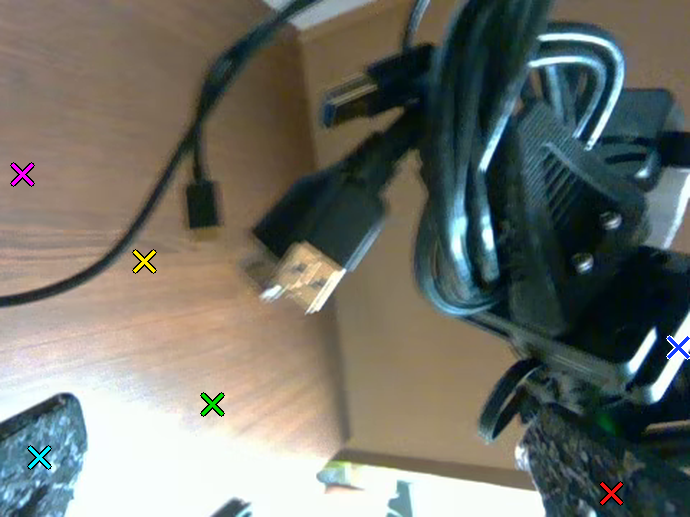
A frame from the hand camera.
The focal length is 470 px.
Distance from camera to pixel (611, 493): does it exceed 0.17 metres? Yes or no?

no

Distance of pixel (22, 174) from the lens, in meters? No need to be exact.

0.38 metres

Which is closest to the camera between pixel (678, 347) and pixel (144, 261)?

pixel (678, 347)

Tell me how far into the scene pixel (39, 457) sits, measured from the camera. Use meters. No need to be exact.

0.07 metres

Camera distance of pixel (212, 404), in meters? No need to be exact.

0.56 metres

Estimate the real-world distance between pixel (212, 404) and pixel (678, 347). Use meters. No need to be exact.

0.50 metres

